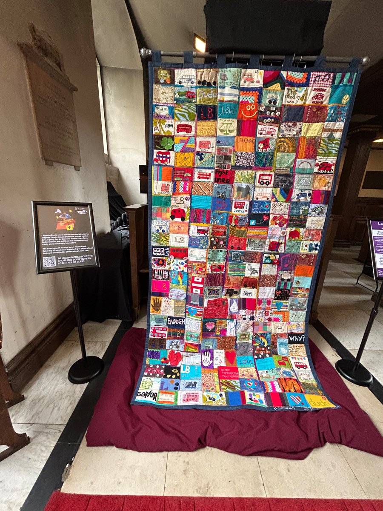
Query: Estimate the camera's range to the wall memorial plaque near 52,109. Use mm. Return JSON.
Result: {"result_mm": 2235}
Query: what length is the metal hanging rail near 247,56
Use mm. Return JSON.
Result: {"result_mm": 1467}
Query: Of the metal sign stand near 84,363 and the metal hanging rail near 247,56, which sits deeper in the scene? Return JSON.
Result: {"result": "metal sign stand"}
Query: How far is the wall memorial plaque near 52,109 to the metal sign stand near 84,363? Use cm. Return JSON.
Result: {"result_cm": 207.5}
